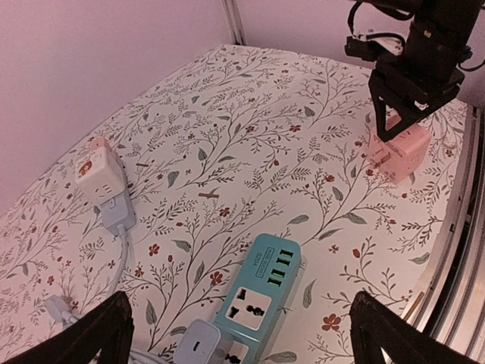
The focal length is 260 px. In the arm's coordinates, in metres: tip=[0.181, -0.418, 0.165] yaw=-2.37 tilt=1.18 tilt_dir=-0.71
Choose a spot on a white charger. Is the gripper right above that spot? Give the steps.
White charger: pixel (199, 344)
Going straight down, the gripper lands at: (274, 344)
Error right in the image ≈ -0.050 m
Error up in the image ≈ -0.006 m
Image right, in the arm's axes = (cos(yaw), sin(yaw)) = (cos(-2.37), sin(-2.37)) = (-0.717, -0.697)
Image up, in the arm's axes = (-sin(yaw), cos(yaw)) = (0.697, -0.717)
Move = error right × image right + error up × image up = -0.050 × (-0.717, -0.697) + (-0.006) × (0.697, -0.717) = (0.032, 0.039) m
Target = tip + move = (0.181, -0.418) + (0.032, 0.039) = (0.213, -0.379) m
Length of the move = √(0.032² + 0.039²) = 0.050 m
Lined up (within 0.02 m)? 0.050 ≥ 0.02, so no
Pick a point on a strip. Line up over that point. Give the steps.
Strip: pixel (267, 282)
Going straight down, the gripper lands at: (274, 344)
Error right in the image ≈ -0.003 m
Error up in the image ≈ 0.057 m
Image right, in the arm's axes = (cos(yaw), sin(yaw)) = (cos(-2.37), sin(-2.37)) = (-0.717, -0.697)
Image up, in the arm's axes = (-sin(yaw), cos(yaw)) = (0.697, -0.717)
Move = error right × image right + error up × image up = -0.003 × (-0.717, -0.697) + 0.057 × (0.697, -0.717) = (0.042, -0.039) m
Target = tip + move = (0.181, -0.418) + (0.042, -0.039) = (0.223, -0.457) m
Length of the move = √(0.042² + (-0.039)²) = 0.057 m
Already lined up (within 0.02 m)? 0.057 ≥ 0.02, so no
